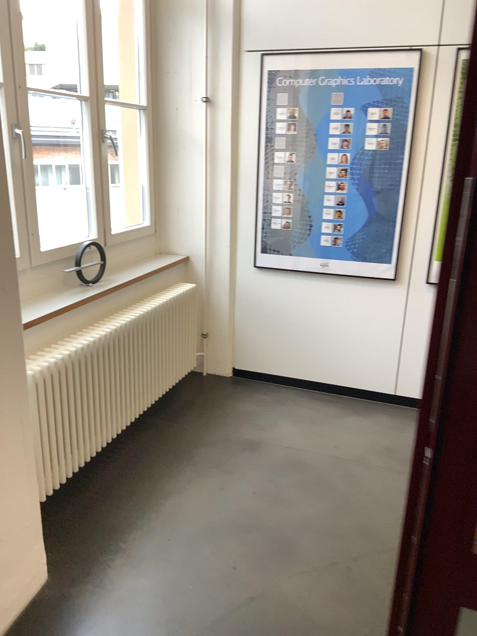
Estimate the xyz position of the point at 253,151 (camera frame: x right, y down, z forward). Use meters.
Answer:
(0.10, -1.01, 3.35)

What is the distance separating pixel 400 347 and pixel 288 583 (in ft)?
5.90

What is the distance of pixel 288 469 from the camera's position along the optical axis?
2.76 metres

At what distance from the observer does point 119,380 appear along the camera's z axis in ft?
9.08

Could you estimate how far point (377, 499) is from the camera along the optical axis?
8.28ft

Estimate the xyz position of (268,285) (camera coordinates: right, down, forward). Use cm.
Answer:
(21, -17, 358)

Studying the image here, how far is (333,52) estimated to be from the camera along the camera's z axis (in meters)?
3.04

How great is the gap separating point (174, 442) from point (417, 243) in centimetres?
184

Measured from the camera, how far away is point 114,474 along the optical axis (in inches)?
105

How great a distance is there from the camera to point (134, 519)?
2361mm

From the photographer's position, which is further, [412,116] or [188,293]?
[188,293]

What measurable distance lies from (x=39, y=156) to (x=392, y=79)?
2.33 metres

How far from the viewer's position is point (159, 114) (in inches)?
136

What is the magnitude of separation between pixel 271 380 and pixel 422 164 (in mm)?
1731

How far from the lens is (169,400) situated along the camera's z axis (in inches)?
136

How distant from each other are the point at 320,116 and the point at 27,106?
1.96m

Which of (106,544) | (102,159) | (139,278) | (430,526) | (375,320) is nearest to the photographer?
(430,526)

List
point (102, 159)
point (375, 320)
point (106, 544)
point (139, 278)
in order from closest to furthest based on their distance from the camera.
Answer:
point (106, 544), point (102, 159), point (139, 278), point (375, 320)

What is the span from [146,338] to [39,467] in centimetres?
101

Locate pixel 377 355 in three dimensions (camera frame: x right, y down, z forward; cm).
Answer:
(92, 29, 347)

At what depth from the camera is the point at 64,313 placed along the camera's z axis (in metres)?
2.60

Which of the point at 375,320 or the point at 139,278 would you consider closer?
the point at 139,278

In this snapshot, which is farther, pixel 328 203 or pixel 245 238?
pixel 245 238
